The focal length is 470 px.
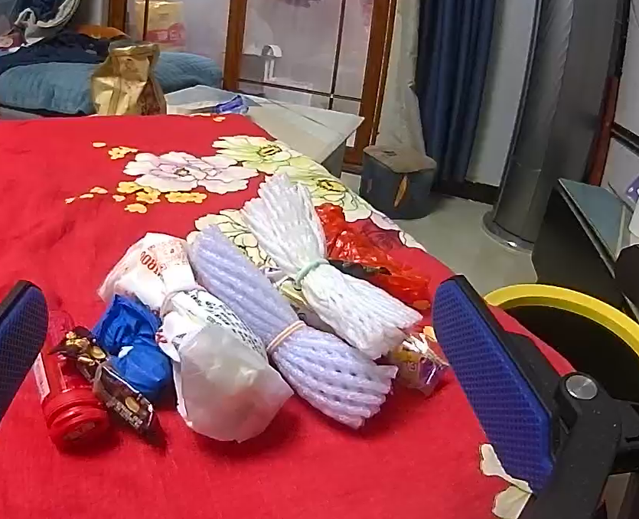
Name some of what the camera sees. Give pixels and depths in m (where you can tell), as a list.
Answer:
- white foam net (327, 278)
- small red bottle (70, 407): 0.212 m
- blue wrapper (130, 337): 0.271 m
- lilac foam net (288, 329)
- clear plastic bag (226, 368)

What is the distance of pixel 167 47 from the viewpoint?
8.277ft

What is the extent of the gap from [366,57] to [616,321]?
6.943 ft

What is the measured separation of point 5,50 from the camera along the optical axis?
1914 mm

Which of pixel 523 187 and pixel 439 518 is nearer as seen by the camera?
pixel 439 518

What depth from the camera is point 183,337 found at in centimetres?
23.1

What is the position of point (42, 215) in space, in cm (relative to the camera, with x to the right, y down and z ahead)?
(-26.2, -3.3, 39.3)

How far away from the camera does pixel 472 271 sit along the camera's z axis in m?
1.706

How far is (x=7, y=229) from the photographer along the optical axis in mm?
362

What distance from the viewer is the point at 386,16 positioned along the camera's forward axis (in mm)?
2141

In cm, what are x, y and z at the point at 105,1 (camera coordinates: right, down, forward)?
(-126.2, -153.1, 230.7)

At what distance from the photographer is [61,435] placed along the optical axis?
0.679 ft

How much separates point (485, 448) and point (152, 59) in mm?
1116

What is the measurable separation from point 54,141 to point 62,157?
0.071m

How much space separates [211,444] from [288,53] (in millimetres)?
2509

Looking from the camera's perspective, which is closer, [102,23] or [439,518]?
[439,518]

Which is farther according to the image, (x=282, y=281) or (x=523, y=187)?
(x=523, y=187)

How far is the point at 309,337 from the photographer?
27.4 cm
